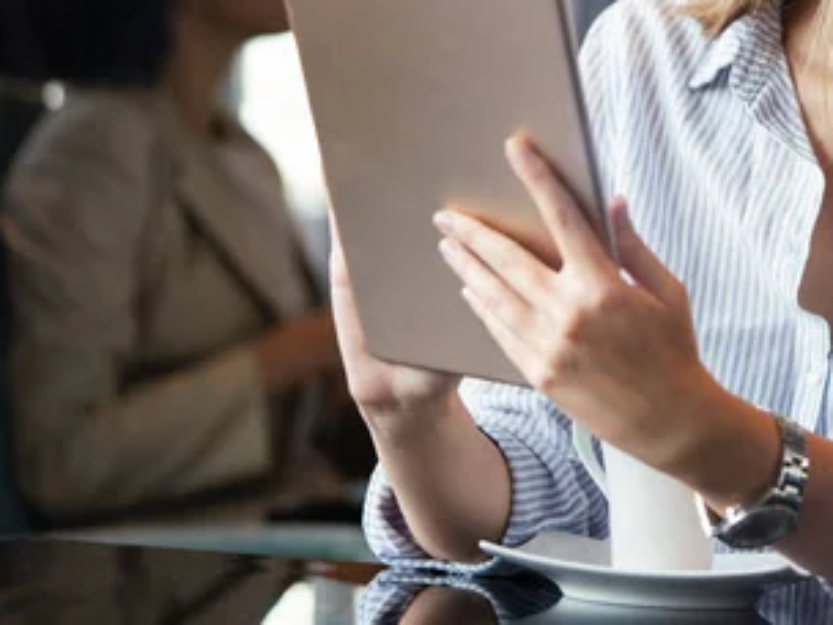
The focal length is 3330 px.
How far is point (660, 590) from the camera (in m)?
1.555
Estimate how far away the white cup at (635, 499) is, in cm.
158.4
